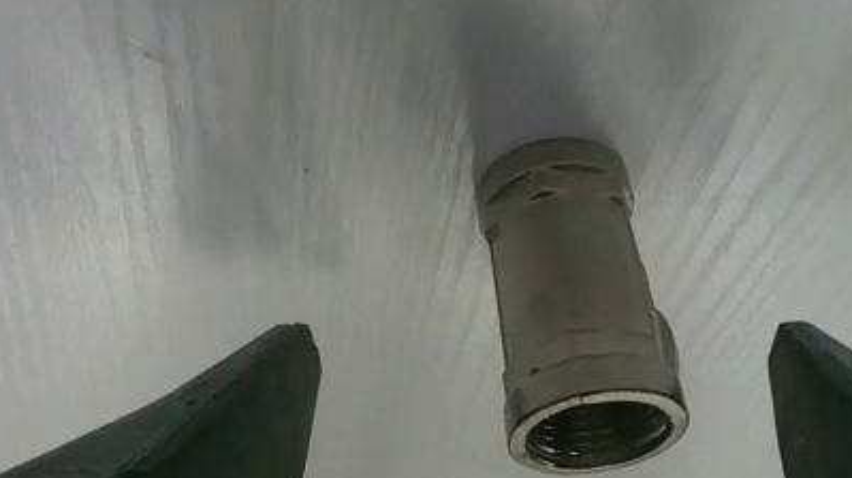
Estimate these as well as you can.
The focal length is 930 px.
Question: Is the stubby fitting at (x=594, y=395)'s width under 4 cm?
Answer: yes

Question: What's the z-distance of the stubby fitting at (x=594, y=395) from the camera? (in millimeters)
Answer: 120 mm

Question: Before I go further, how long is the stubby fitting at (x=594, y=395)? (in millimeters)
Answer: 51 mm

